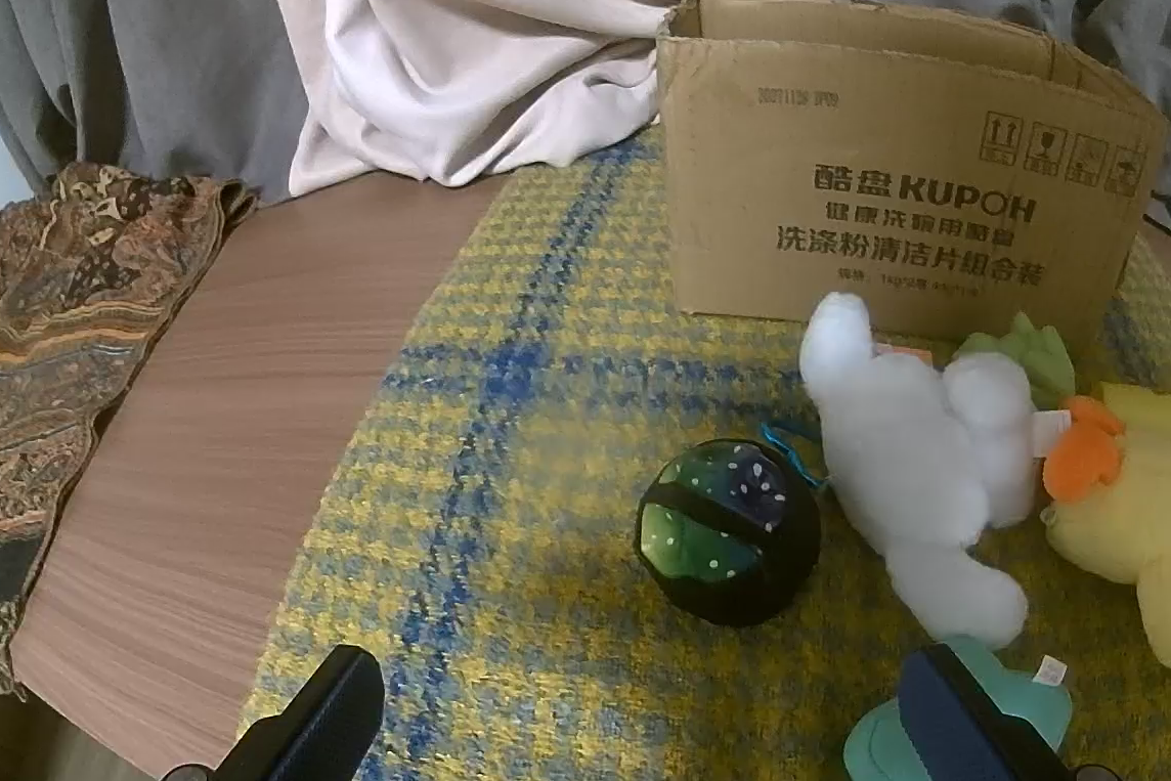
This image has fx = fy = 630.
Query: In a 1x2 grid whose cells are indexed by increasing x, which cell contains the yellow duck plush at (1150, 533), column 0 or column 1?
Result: column 1
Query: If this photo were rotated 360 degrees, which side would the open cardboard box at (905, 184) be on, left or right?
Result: right
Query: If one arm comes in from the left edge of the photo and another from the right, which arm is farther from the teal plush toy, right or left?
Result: left
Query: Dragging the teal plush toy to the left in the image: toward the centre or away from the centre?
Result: toward the centre
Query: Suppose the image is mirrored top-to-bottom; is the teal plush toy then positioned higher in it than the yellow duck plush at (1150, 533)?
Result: yes
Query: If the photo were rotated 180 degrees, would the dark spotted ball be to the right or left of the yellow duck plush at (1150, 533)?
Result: right
